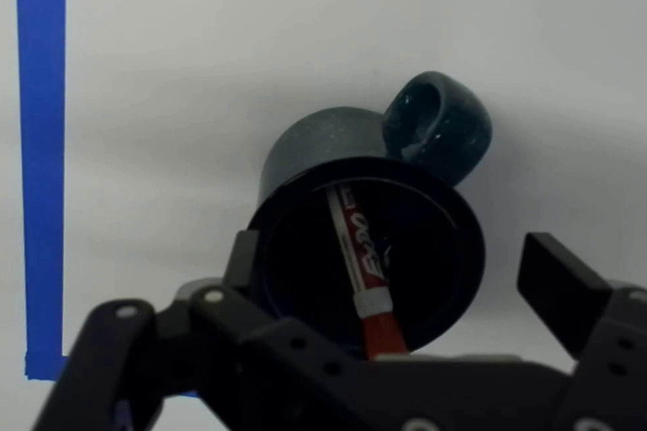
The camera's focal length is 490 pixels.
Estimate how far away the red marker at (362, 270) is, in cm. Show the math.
Actual size: about 1.5 cm
Edges: (348, 274), (381, 266)
Size in the image = sqrt((381 - 348)^2 + (274 - 266)^2) = 34 px
Depth = focal length * actual size / size in the image = 490 * 1.5 / 34 = 21.6 cm
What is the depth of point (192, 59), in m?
0.26
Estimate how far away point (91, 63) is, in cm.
25.6
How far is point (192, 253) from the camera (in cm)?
30.6
